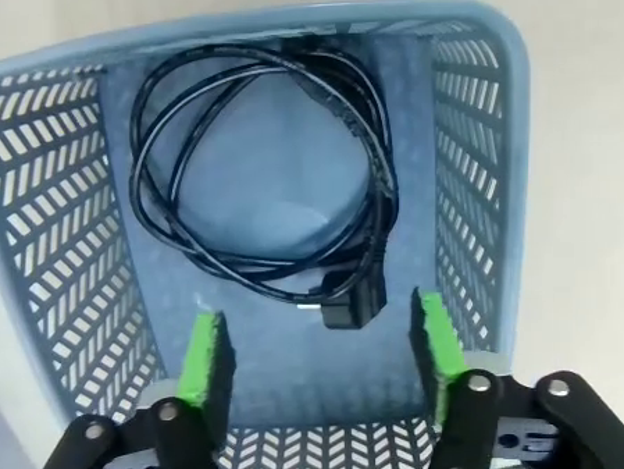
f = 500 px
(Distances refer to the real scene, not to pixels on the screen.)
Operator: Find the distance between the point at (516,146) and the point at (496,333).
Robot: That's roughly 3 inches.
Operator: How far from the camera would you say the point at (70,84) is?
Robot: 10 inches.
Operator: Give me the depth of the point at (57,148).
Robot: It's 10 inches away.
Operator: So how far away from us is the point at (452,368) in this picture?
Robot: That's 4 inches.
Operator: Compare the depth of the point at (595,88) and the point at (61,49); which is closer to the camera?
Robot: Pretty sure it's the point at (61,49).
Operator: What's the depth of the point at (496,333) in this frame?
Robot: Depth: 8 inches.
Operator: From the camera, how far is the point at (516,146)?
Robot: Somewhere near 7 inches.
